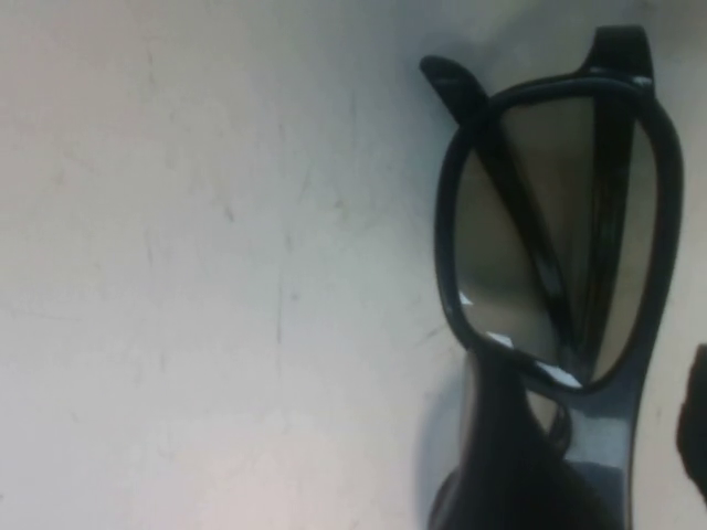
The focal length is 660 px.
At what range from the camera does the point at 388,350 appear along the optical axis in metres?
0.159

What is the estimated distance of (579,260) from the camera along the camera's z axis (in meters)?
0.155

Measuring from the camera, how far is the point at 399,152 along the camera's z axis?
0.475 feet

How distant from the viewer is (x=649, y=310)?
0.520 feet

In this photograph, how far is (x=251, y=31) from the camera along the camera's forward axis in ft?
0.439

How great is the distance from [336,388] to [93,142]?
0.077m

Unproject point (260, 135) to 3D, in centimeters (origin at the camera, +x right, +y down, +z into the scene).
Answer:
(-1.8, -2.9, 14.0)

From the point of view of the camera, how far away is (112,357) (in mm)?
150

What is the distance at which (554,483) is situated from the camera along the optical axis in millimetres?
76

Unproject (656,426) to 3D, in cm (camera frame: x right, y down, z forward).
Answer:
(8.1, 4.0, 17.5)

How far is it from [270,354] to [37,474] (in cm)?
6.1

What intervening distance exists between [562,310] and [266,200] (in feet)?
0.242

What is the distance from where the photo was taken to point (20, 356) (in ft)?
0.482

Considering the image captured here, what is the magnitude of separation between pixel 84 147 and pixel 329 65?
0.053 metres

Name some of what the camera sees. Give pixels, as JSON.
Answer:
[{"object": "glasses", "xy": [518, 255]}]
